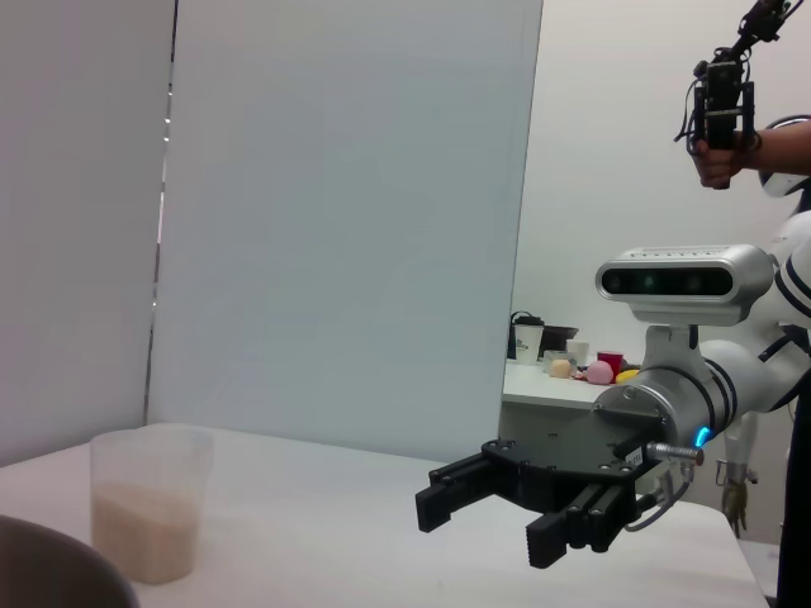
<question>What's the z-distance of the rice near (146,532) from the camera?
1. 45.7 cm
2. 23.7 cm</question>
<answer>1</answer>
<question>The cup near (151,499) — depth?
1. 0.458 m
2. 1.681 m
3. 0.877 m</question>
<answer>1</answer>
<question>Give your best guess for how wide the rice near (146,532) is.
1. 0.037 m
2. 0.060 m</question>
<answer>2</answer>
